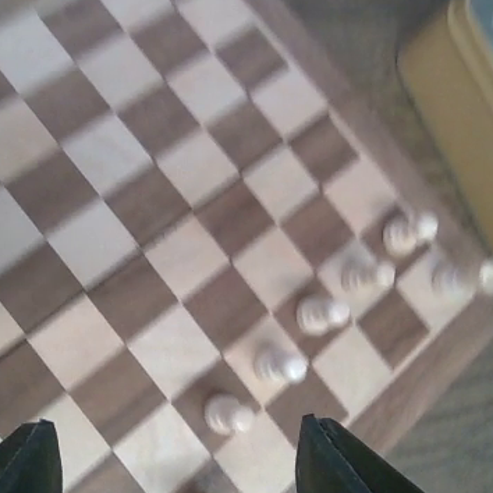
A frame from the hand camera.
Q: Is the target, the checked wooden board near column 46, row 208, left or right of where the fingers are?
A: Left.
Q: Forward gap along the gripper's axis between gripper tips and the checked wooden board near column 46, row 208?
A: 152 mm.
